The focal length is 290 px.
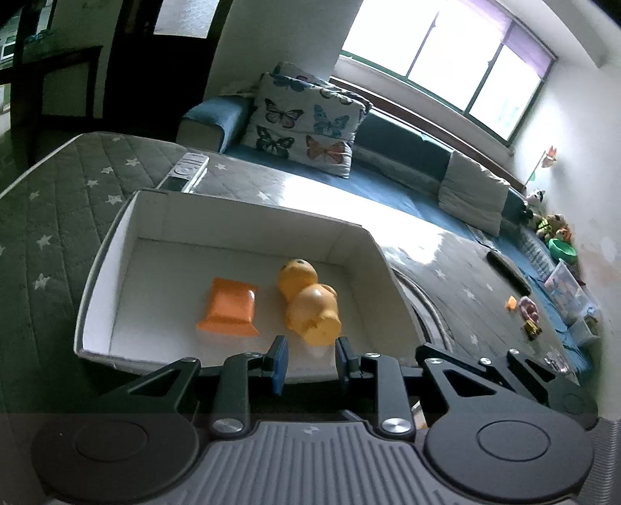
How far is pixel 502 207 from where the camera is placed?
5.966 ft

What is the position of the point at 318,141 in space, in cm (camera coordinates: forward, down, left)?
(143.1, -70.1, -3.2)

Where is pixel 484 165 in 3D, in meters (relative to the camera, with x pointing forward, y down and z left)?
(2.119, -0.958, -1.529)

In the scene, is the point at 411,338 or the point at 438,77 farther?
the point at 438,77

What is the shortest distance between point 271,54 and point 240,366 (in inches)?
75.62

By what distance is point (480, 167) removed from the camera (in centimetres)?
171.5

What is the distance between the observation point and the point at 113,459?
0.04 m

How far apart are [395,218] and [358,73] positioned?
206.3 cm

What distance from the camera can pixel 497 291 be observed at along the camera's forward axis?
1.760ft

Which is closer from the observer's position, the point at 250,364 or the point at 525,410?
the point at 525,410

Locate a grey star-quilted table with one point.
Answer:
(58, 218)

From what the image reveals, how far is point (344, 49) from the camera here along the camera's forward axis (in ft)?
6.23

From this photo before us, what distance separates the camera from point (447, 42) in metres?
1.76

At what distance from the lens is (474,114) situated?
2200mm

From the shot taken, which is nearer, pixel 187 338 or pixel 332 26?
pixel 187 338

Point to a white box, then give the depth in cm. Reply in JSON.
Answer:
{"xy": [117, 249], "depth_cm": 20.5}

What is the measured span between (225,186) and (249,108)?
1194mm

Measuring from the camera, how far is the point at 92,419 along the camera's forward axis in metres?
0.05

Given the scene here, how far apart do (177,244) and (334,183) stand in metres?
1.21
